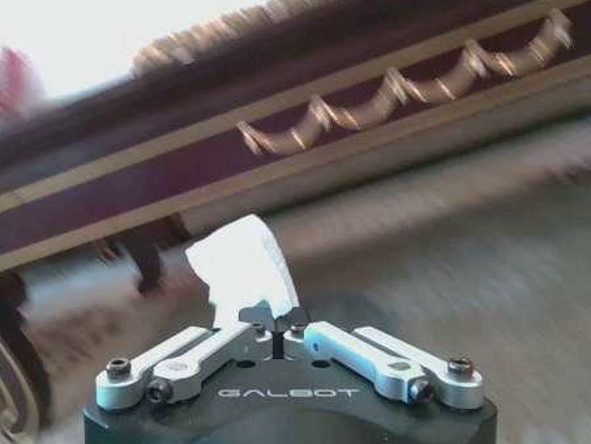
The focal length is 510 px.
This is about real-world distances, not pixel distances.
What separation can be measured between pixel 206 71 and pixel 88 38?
2323 millimetres

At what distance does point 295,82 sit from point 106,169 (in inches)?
11.93

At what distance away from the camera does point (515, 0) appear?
2.197 ft

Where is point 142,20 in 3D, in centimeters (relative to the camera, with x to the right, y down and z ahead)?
(-80.9, -107.3, 259.6)

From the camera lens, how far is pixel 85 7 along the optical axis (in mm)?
2562

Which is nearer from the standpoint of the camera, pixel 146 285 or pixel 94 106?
pixel 94 106

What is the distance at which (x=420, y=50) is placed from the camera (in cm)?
68.9

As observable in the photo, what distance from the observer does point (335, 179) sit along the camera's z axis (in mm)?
2036

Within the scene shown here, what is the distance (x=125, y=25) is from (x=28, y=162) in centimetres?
216.8

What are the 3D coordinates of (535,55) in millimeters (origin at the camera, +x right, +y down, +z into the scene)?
(318, -222, 699)

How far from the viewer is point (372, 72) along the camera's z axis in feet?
2.285

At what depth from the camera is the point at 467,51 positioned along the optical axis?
0.691 meters

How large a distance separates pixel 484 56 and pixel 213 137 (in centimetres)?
38.4

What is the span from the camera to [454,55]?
27.31 inches

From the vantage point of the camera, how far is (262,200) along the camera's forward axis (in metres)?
2.093

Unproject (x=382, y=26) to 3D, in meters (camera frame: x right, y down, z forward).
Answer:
(0.115, -0.258, 0.676)

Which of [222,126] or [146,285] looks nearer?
[222,126]

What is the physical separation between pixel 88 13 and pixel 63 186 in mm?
2256

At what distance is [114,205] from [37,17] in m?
2.404

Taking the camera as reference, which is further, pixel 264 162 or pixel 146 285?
pixel 146 285

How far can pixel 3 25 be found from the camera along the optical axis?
8.524ft
